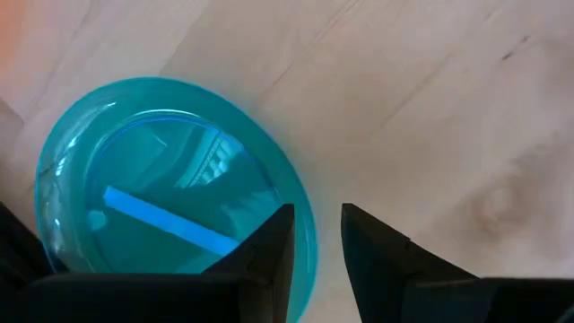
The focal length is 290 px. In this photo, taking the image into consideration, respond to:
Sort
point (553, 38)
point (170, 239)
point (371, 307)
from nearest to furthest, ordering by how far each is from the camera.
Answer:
point (371, 307) → point (553, 38) → point (170, 239)

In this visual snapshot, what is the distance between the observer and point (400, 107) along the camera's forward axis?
12.5cm

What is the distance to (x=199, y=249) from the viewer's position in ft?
0.488

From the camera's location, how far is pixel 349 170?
13.5 centimetres

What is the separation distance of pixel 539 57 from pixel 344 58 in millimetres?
75

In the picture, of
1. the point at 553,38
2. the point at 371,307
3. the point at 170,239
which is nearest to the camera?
the point at 371,307

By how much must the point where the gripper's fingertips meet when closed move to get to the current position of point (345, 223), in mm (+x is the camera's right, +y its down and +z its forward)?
(9, 1, -13)

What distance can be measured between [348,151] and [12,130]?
19.0 centimetres

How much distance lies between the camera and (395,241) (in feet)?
0.242

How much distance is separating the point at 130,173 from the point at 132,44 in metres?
0.064

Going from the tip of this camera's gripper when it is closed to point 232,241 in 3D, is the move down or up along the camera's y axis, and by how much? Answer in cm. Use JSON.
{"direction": "down", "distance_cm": 2.0}

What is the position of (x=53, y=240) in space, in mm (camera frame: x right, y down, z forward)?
(-134, 43, 163)

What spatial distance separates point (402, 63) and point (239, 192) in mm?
93

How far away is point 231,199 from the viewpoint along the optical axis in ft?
0.467

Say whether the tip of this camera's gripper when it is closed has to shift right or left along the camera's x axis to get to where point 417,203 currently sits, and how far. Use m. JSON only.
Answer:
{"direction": "right", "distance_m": 0.048}

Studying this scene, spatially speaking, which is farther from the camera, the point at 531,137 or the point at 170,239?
the point at 170,239

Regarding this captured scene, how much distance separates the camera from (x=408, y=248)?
7.0 cm

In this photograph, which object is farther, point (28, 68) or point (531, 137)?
point (28, 68)

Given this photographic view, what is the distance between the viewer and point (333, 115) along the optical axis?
5.16 inches

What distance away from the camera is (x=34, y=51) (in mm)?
152

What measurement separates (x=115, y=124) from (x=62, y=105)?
39mm

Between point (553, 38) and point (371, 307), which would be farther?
point (553, 38)

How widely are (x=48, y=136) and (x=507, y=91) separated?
223 millimetres

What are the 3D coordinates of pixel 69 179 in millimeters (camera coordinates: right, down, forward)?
(-120, 8, 156)

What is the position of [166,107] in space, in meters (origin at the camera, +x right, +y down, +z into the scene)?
(-0.059, -0.027, 0.139)

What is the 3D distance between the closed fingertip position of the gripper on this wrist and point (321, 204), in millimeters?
32

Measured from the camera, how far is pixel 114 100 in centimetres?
14.3
